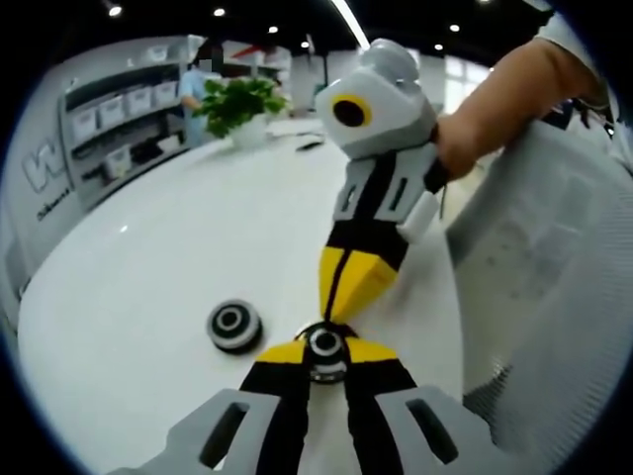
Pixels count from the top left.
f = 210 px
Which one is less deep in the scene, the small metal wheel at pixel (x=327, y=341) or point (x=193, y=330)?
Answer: The small metal wheel at pixel (x=327, y=341) is nearer.
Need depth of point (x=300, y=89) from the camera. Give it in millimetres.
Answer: The camera is 4052 millimetres from point (x=300, y=89).
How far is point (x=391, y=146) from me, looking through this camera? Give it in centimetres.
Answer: 13.6 centimetres, roughly.
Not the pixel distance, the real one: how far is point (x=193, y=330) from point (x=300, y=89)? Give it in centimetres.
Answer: roughly 545.9 centimetres
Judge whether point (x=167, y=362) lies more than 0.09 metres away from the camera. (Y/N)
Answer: Y
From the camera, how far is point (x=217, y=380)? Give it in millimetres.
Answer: About 114 millimetres from the camera.
